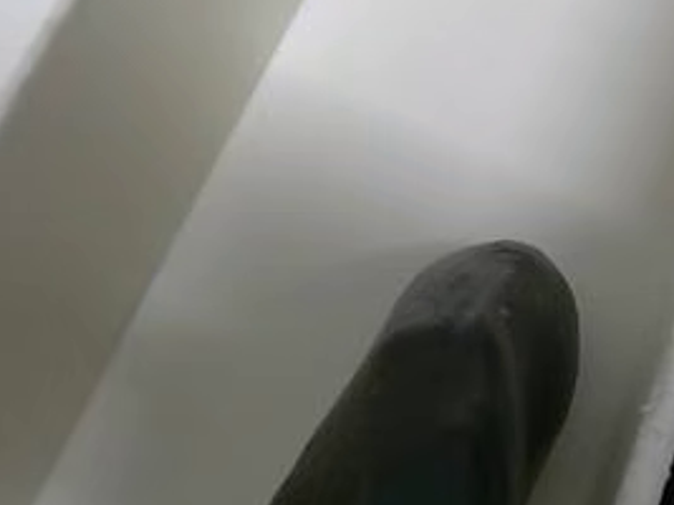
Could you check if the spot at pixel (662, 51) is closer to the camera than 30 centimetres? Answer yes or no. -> yes
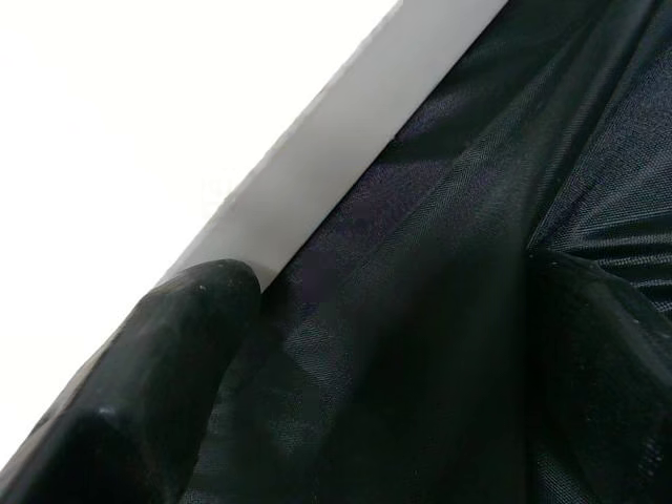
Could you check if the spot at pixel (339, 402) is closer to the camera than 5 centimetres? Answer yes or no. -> no
